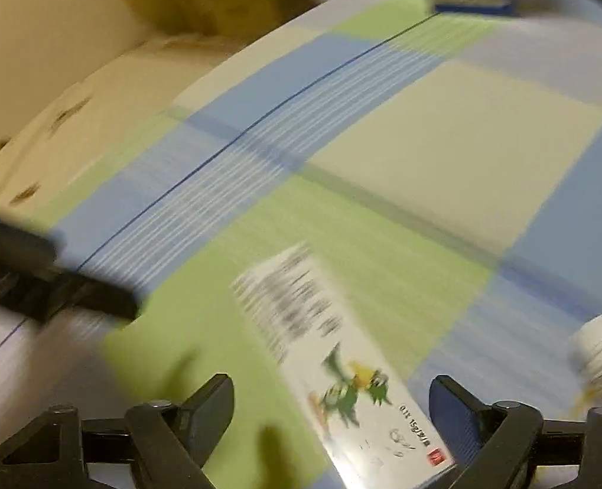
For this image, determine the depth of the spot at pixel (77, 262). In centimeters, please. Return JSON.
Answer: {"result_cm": 28.4}
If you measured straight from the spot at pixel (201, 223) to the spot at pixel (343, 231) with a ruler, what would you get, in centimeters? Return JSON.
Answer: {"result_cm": 9.3}
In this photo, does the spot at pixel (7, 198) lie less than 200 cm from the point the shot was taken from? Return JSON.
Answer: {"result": true}
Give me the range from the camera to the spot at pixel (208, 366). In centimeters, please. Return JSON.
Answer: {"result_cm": 20.4}
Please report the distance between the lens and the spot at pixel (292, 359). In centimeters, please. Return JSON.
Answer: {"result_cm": 16.7}
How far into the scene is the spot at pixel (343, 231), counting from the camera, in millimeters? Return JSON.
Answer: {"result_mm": 241}
